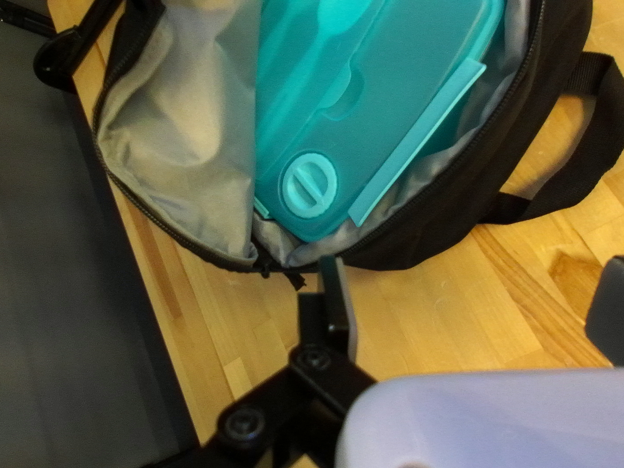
What is the depth value of the teal lunch box at (x=410, y=86) (mm)? I'd say 262mm.
What depth would a depth sensor at the camera report for the carry handle at (x=604, y=129) (mm)? 288mm from the camera.
Is the round dial at (x=308, y=185) at a shallower depth than the long clip at (x=418, y=144)? Answer yes or no. no
In the actual world, the carry handle at (x=604, y=129) is how far from the point at (x=173, y=412) (mm)? Around 599mm, point to point.
What depth would a depth sensor at the camera report for the point at (x=447, y=258) (mm)? Depth: 345mm.
How far does the point at (x=323, y=153) lie from the point of view of this shot (mm)? The point at (x=323, y=153) sits about 288mm away.
Which sits further from the lens, the point at (x=585, y=193) or the point at (x=280, y=407)? I think the point at (x=585, y=193).
